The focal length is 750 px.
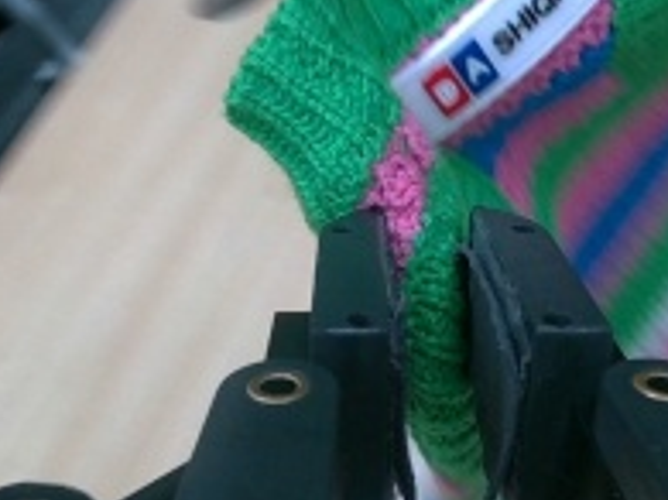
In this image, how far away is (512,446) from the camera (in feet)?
0.260

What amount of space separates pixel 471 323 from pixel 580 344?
0.95 inches

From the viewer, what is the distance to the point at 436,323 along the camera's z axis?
0.100 metres

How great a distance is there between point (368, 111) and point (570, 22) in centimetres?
4.4

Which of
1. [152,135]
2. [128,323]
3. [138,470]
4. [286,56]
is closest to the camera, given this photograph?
[286,56]

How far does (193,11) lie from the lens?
38.0 centimetres

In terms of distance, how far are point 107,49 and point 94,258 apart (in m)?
0.140

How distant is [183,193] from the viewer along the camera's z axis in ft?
1.005

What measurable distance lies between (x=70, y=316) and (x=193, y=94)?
0.372 ft

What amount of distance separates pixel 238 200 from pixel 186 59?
103 millimetres

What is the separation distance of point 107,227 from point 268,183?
0.256 ft

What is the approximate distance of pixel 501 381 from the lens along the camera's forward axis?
8.3 cm

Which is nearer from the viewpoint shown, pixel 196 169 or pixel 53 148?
pixel 196 169

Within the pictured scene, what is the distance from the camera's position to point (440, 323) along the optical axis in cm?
10.0

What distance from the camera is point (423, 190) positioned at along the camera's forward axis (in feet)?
0.342

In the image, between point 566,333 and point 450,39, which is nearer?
point 566,333

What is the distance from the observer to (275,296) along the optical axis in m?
0.253

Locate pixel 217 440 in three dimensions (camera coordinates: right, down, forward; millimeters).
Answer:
(-10, 17, 65)

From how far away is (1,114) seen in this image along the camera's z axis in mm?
1649

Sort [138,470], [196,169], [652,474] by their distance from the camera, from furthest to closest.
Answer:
[196,169]
[138,470]
[652,474]

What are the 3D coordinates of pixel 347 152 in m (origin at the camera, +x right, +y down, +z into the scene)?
(0.002, -0.014, 0.106)

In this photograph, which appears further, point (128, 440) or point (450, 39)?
point (128, 440)

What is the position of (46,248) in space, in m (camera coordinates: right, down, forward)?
(-0.124, 0.000, 0.328)
